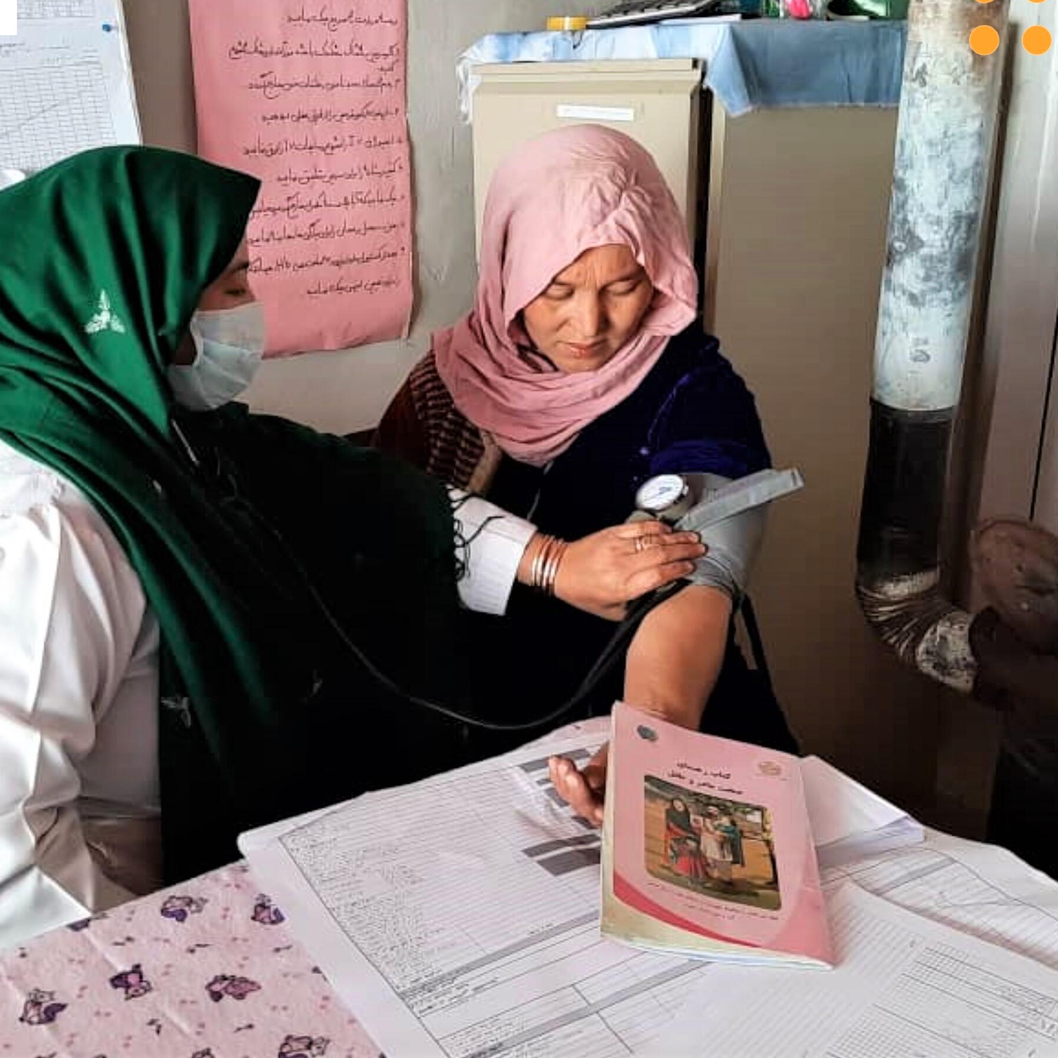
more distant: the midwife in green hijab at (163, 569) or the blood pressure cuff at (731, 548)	blood pressure cuff
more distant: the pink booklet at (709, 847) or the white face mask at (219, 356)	white face mask
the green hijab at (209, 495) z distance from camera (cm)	154.0
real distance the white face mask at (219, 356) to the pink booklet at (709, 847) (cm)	68.0
